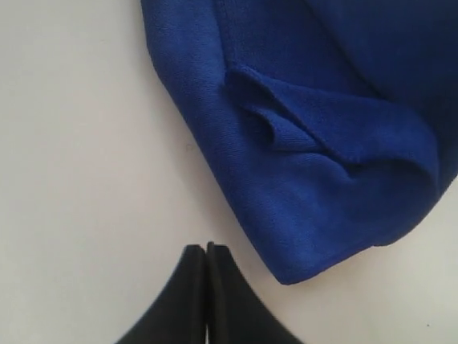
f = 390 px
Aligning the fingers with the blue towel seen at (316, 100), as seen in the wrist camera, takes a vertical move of 18 millimeters up.
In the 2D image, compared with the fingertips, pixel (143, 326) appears lower.
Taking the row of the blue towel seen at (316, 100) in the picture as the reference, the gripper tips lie below it.
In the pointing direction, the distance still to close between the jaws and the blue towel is 182 millimeters.
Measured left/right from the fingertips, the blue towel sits 82 millimeters to the right.
